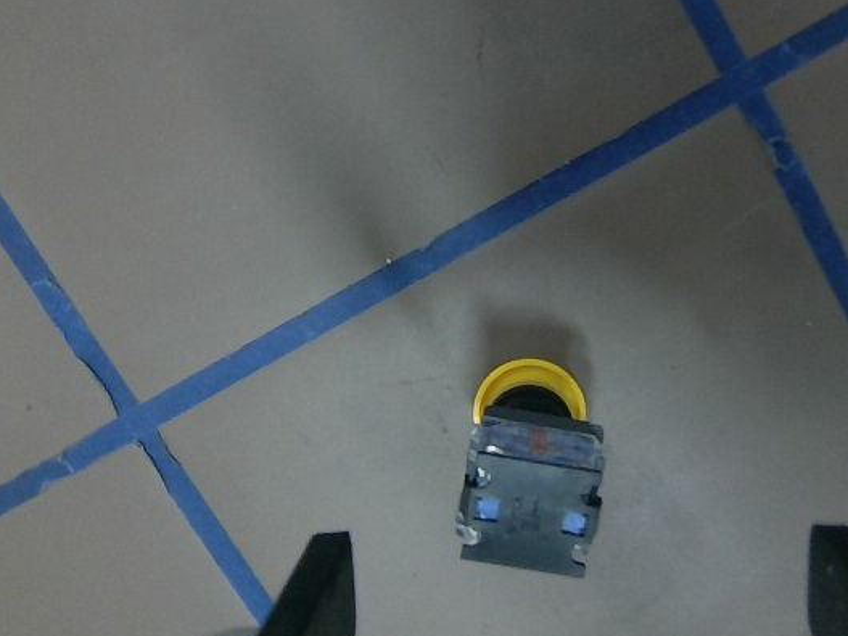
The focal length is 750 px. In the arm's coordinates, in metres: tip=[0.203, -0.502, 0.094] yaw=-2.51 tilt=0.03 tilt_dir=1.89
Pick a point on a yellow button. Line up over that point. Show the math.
Yellow button: at (530, 488)
Spot straight below the gripper: (567, 476)
Error right in the image ≈ -0.010 m
Error up in the image ≈ -0.004 m
Image right, in the arm's axes = (cos(yaw), sin(yaw)) = (cos(-2.51), sin(-2.51)) = (-0.807, -0.590)
Image up, in the arm's axes = (-sin(yaw), cos(yaw)) = (0.590, -0.807)
Move = error right · image right + error up · image up = -0.010 · (-0.807, -0.590) + (-0.004) · (0.590, -0.807) = (0.006, 0.009) m
Goal = tip + move = (0.203, -0.502) + (0.006, 0.009) = (0.209, -0.493) m
Length of the move = √(0.006² + 0.009²) = 0.011 m
Lined up to begin with (within 0.02 m)? 0.011 < 0.02, so yes
